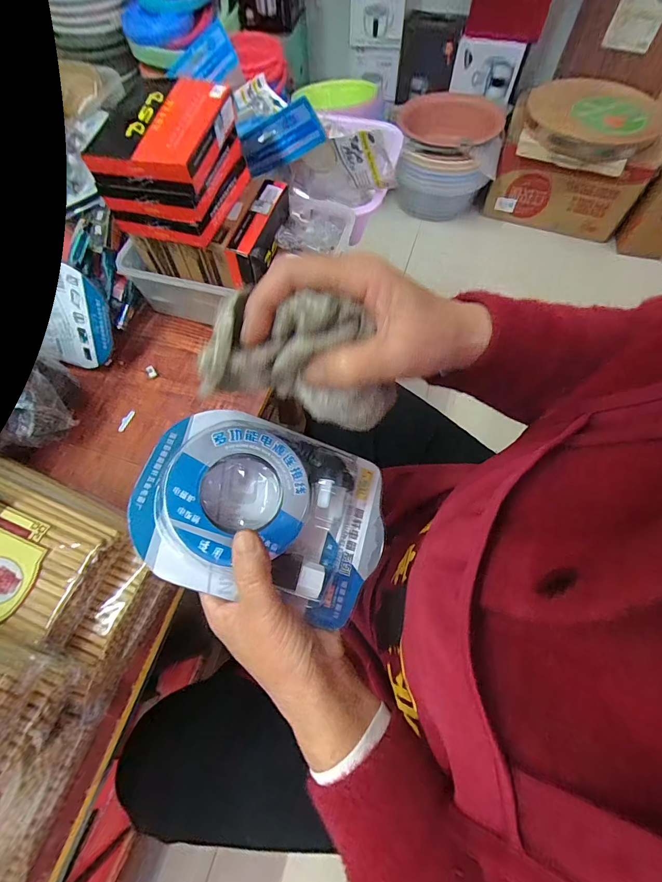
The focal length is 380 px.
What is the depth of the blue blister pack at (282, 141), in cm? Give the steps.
Endpoints: (245, 158), (318, 117)
Real size ≈ 10.3 cm
Size in the image = sqrt((318 - 245)^2 + (158 - 117)^2) = 84 px
Distance = focal length * real size / size in the image = 380 * 10.3 / 84 = 46.6 cm
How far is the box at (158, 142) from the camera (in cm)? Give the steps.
Endpoints: (87, 145), (225, 144)
Real size ≈ 14.0 cm
Size in the image = sqrt((225 - 87)^2 + (145 - 144)^2) = 138 px
Distance = focal length * real size / size in the image = 380 * 14.0 / 138 = 38.6 cm
